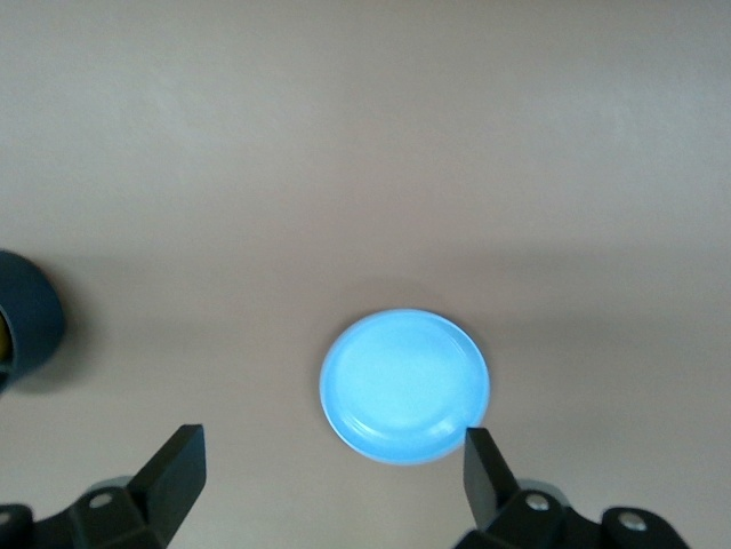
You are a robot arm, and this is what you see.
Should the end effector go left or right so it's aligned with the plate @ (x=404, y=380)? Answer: Right
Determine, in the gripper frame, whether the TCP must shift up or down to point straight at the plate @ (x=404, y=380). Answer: Down
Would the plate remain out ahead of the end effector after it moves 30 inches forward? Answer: Nope
